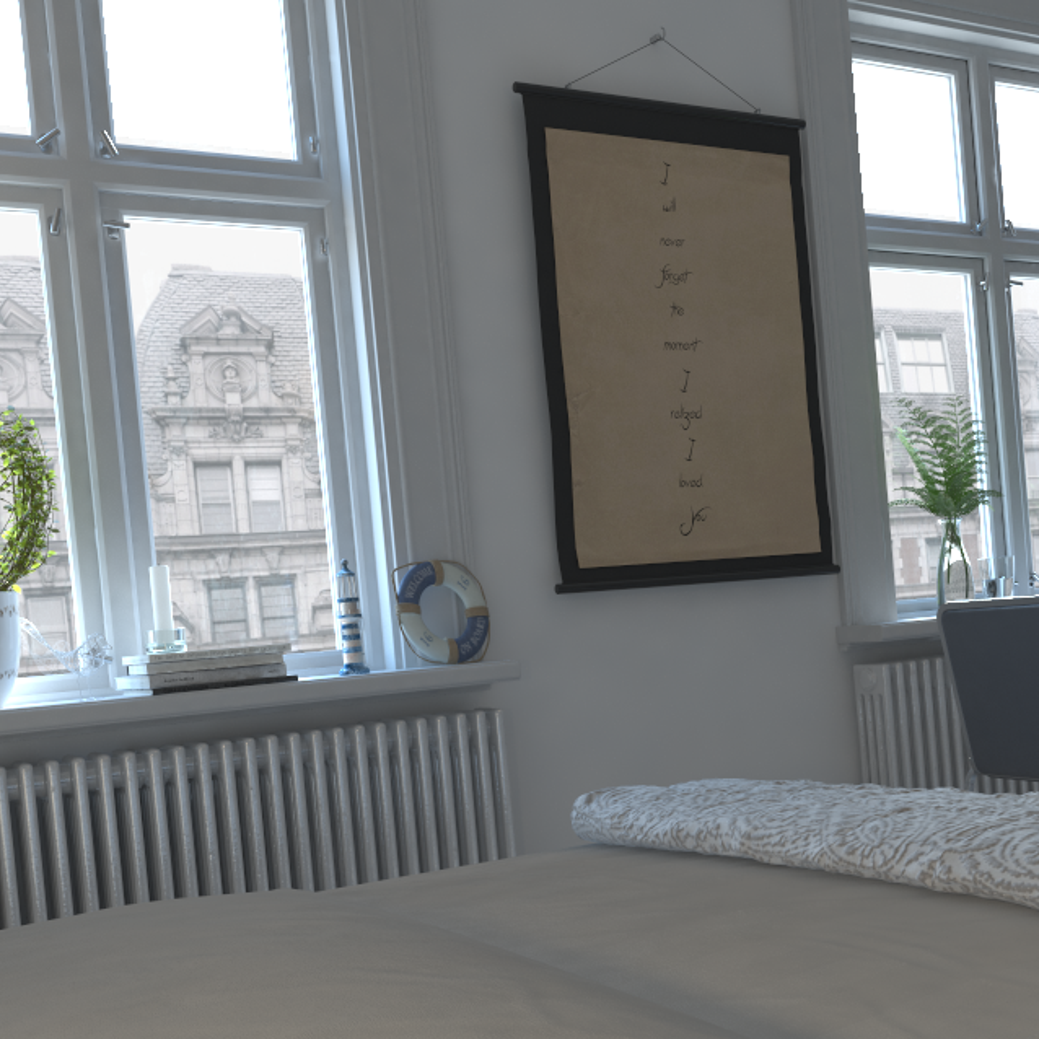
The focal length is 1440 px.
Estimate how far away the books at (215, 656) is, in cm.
280.4
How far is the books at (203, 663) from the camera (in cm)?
280.2
